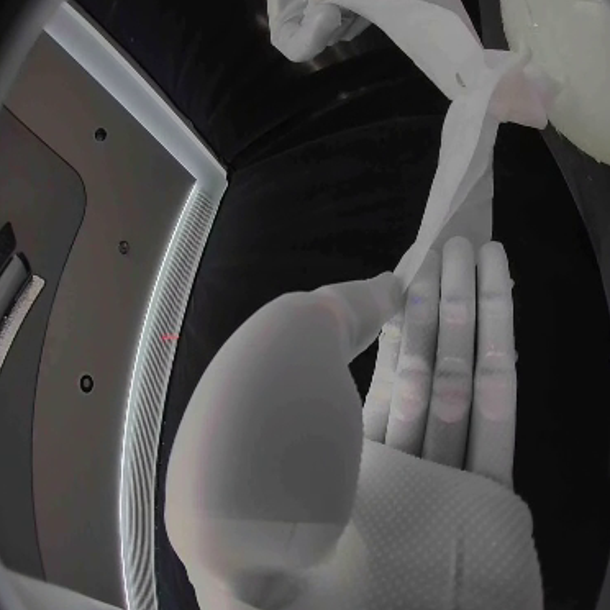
The distance from the camera to point (279,205) is 1092mm.
The image puts point (153,456) at a depth of 1088mm.
Behind point (320,281), at a greater camera distance, sits point (286,107), by 319mm.
